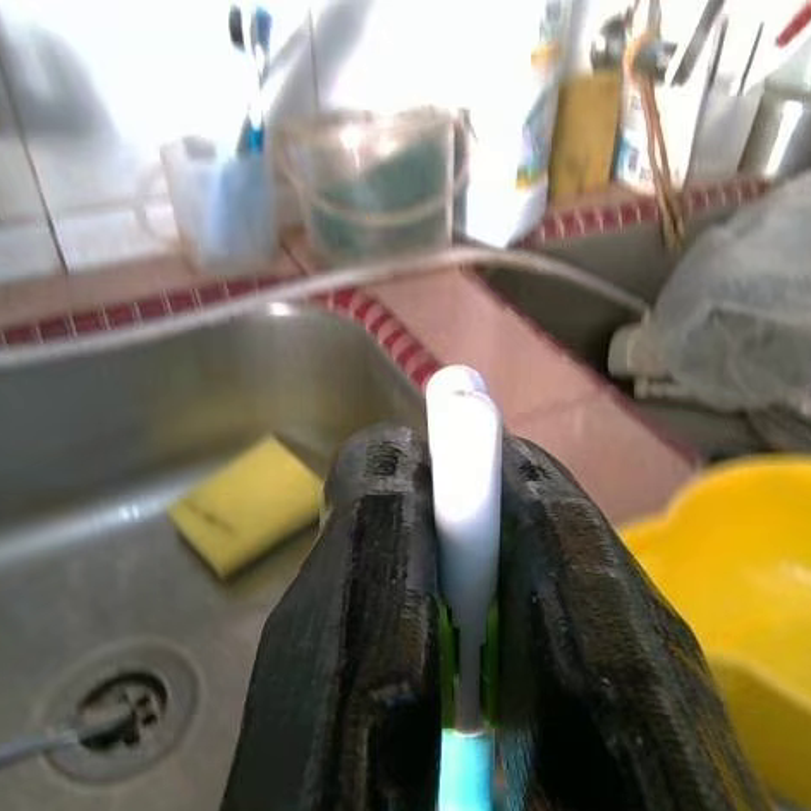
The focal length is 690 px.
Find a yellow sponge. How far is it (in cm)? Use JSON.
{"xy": [262, 499], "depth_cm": 47.5}
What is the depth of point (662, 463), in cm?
31.7
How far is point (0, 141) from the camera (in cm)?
41.7
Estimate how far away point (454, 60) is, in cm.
45.4
